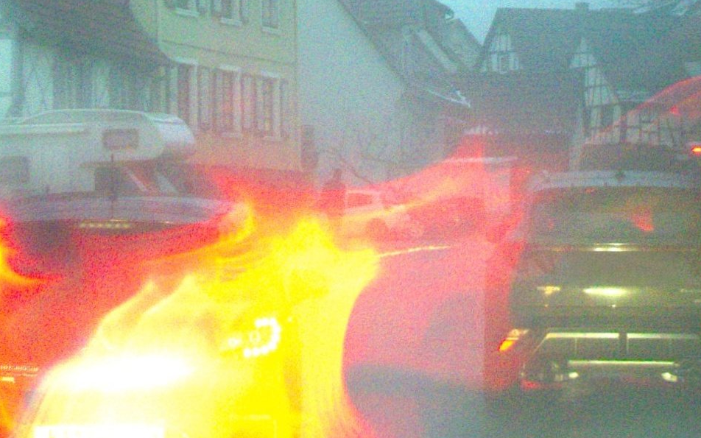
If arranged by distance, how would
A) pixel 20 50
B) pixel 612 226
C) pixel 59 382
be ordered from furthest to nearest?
pixel 20 50, pixel 612 226, pixel 59 382

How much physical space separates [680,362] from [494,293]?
131cm

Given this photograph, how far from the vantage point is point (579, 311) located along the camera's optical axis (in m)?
16.8

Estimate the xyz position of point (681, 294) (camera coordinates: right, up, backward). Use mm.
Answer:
(2178, -498, -16768)

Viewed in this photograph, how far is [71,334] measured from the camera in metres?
9.59

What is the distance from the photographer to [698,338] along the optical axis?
1679 centimetres

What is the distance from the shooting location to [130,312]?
964 centimetres

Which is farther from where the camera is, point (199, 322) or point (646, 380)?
point (646, 380)

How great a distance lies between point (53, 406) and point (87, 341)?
0.28 meters

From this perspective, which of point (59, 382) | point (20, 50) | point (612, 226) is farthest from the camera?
point (20, 50)

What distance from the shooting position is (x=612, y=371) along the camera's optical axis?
17099mm

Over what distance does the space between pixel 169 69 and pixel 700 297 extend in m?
41.5

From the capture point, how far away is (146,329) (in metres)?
9.65

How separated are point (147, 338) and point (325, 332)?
69 cm

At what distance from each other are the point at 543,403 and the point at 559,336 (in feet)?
1.61

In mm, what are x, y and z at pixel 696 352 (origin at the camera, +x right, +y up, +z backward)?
(2296, -885, -16899)

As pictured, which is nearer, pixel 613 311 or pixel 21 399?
pixel 21 399

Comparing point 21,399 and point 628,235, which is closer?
point 21,399

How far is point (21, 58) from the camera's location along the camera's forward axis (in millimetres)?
50650

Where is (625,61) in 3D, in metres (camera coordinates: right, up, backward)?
(4.53, 2.58, -41.91)

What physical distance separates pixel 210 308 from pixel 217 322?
0.06 meters

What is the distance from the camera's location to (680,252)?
1680 cm

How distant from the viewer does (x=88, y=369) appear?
9575mm
